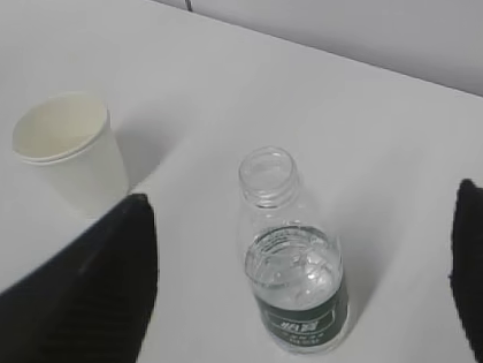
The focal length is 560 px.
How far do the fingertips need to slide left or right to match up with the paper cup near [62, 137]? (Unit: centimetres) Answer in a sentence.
The arm's lateral step to align the jaws with the paper cup near [62, 137] is 19.6 centimetres to the left.
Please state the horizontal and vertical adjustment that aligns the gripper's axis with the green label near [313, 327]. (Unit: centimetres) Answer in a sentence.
The in-plane displacement from the gripper axis to the green label near [313, 327] amounts to 0.8 centimetres to the right and 19.3 centimetres down.
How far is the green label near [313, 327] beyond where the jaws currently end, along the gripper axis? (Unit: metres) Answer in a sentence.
Depth-wise, along the approach, the green label near [313, 327] lies in front of the fingers by 0.154 metres.
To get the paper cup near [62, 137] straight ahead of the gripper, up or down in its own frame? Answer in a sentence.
In the gripper frame, pointing straight at the paper cup near [62, 137] requires the gripper to move down.
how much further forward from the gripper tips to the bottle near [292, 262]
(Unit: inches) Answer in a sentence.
The forward distance from the fingertips along the gripper's pointing direction to the bottle near [292, 262] is 5.7 inches.
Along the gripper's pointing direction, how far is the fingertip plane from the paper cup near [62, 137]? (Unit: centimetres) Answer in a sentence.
Along the gripper's pointing direction, the paper cup near [62, 137] lies ahead of the fingertips by 32.3 centimetres.
